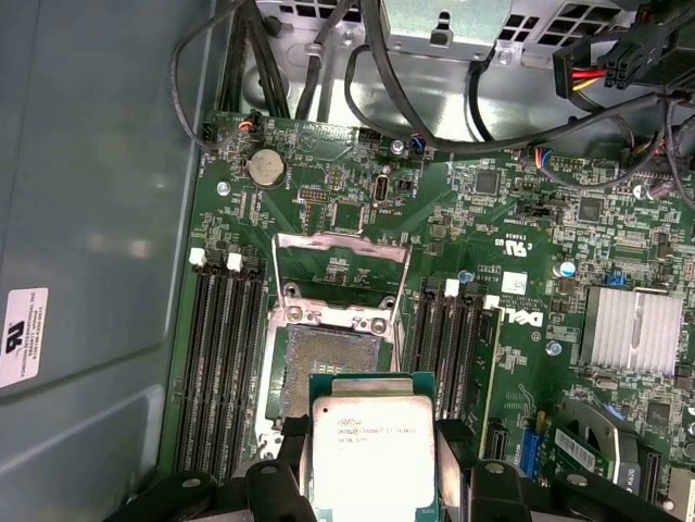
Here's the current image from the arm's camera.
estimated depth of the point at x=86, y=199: 6.2 inches
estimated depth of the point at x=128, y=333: 7.9 inches
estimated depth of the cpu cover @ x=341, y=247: 9.5 inches
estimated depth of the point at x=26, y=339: 5.4 inches
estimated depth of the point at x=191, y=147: 9.4 inches
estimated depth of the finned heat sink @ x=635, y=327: 8.7 inches
